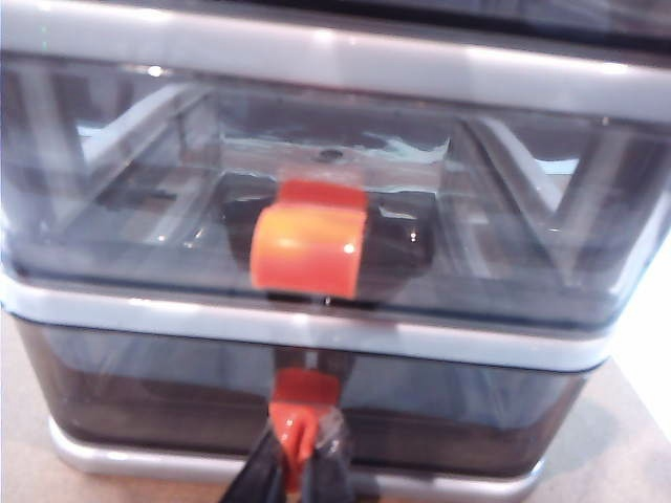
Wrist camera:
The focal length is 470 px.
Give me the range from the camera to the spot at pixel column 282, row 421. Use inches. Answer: 3.5
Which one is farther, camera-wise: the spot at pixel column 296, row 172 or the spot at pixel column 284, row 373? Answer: spot at pixel column 284, row 373
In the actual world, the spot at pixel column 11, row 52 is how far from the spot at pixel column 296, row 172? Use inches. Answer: 2.1
